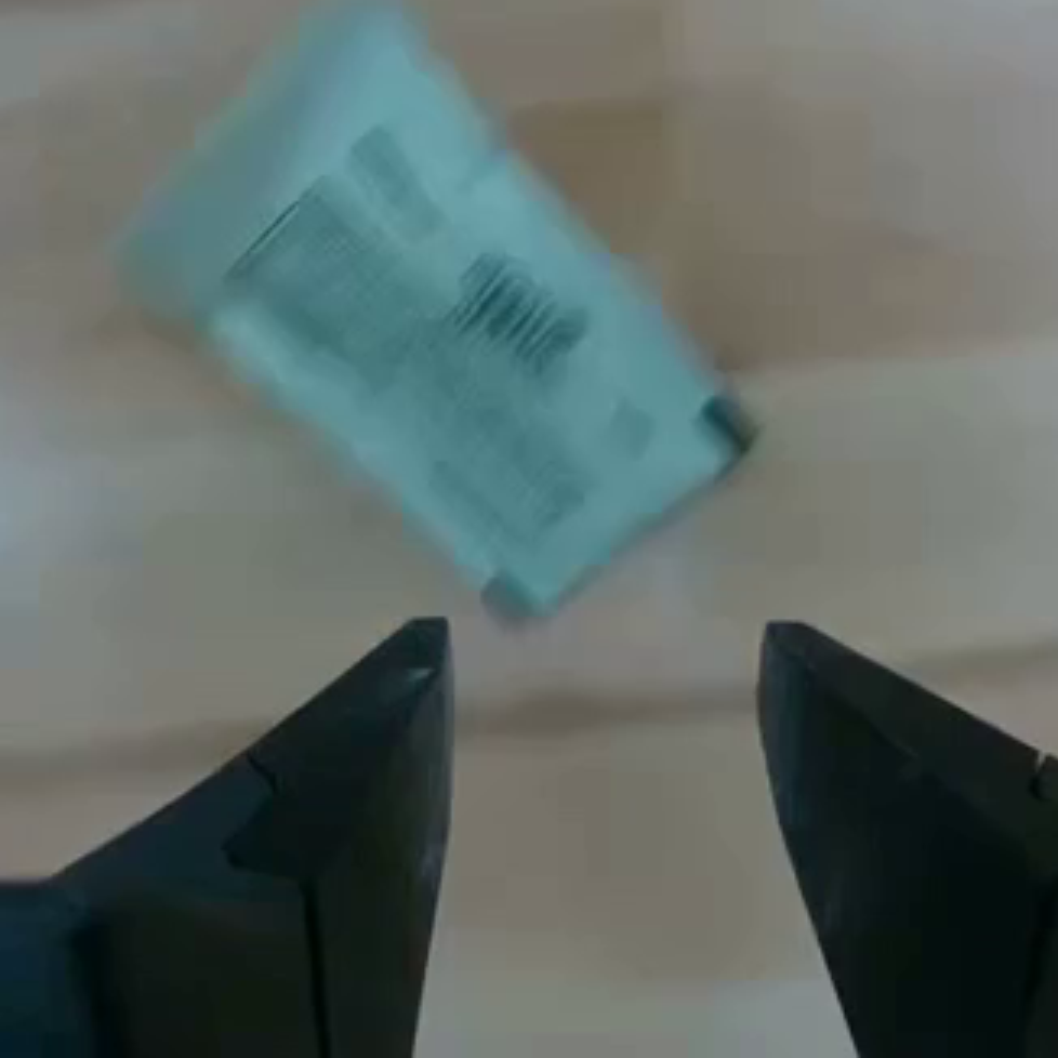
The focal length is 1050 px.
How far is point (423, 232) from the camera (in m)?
0.11
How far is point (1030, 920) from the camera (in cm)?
6.0
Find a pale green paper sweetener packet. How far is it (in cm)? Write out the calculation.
Pixel: (371, 258)
Edges: (231, 107), (616, 547)
Span in the image = √((616 - 231)² + (547 - 107)²) = 585 px
True span ≈ 6.1 cm
Depth = focal length · true span / span in the image = 1050 · 6.1 / 585 = 10.9 cm
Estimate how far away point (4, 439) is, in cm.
11.5
